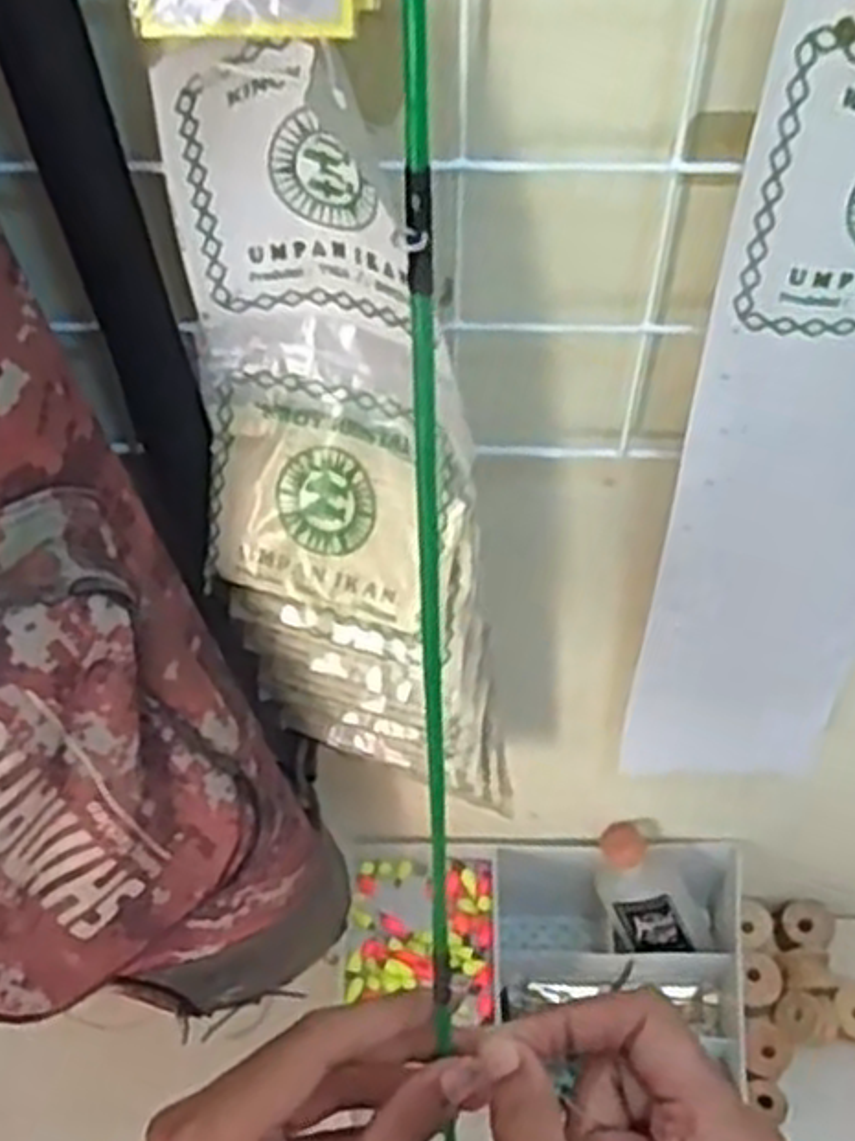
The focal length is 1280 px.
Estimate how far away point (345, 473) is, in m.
0.417
